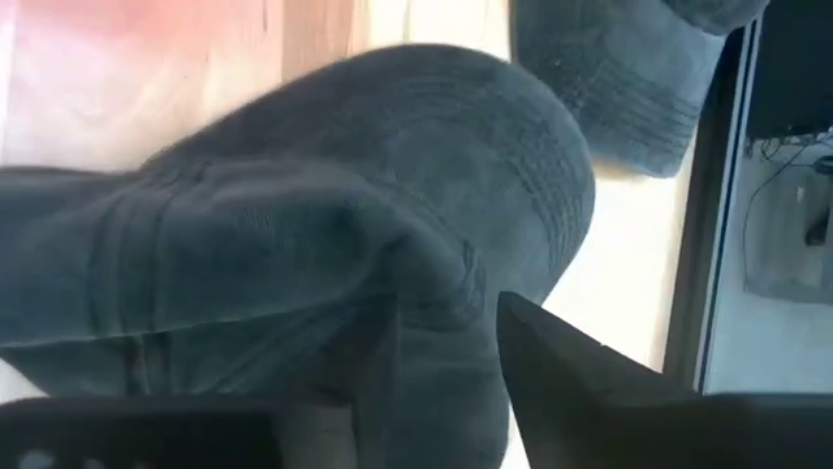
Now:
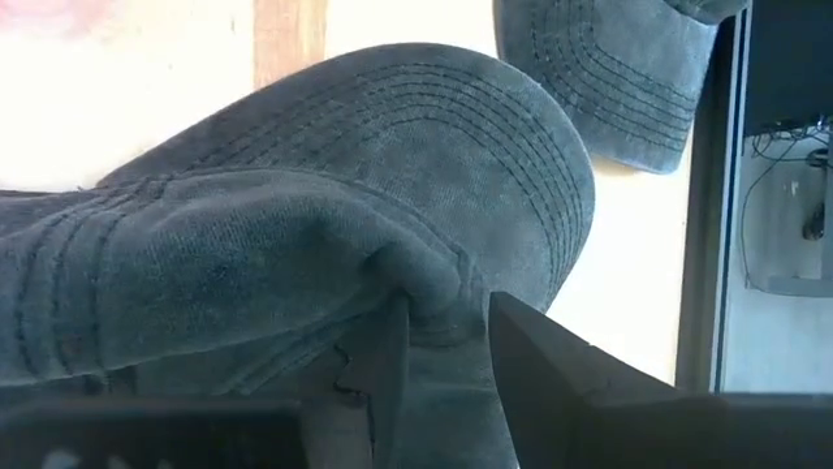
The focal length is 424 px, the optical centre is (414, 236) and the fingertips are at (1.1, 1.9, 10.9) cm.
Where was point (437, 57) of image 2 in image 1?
[454, 60]
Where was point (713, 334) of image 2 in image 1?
[701, 331]
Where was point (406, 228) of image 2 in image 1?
[420, 221]
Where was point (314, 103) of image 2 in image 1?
[338, 99]
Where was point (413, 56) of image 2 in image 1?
[431, 58]
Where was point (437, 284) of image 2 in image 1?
[443, 273]
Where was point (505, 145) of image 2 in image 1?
[513, 146]
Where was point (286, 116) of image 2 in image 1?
[312, 110]
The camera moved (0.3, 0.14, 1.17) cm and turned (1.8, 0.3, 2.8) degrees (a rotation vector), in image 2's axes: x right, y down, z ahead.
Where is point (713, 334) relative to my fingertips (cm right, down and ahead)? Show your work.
Match in image 1: (701, 331)
Lens distortion: small
Corrected for the turn = (701, 331) rotated by (-1.8, -0.3, -2.8) degrees = (704, 331)
Shift in x = 704 − 713 = -9 px, too small to triangulate
Estimated depth ≈ 26.1 cm
Right of the camera ≈ 18.7 cm
Down from the camera ≈ 6.1 cm
Offset = (right, down, depth) − fingertips = (18.7, 6.1, 26.1) − (1.1, 1.9, 10.9) = (17.6, 4.2, 15.2) cm
Between the fingers? no
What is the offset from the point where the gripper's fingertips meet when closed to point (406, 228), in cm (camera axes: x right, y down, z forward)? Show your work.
Match in image 1: (420, 221)
Lens distortion: small
Corrected for the turn = (420, 221) rotated by (-1.8, -0.3, -2.8) degrees = (417, 234)
Shift in x = 417 − 406 = 11 px
Pixels from centre = 417 − 414 = 3 px
Depth = (focal length × move right − pixels from centre × move ahead) / shift = (424 × 0.3 − 3 × 1.17) / 11 = (127.2 − 3.51) / 11 = 123.69 / 11 = 11.2 cm
Right of the camera = (x − centre x) × depth / focal length = (406 − 414) × 11.2 / 424 = -0.2 cm
Down from the camera = (y − centre y) × depth / focal length = (228 − 236) × 11.2 / 424 = -0.2 cm
Offset = (right, down, depth) − fingertips = (-0.2, -0.2, 11.2) − (1.1, 1.9, 10.9) = (-1.3, -2.1, 0.3) cm
Between the fingers? no
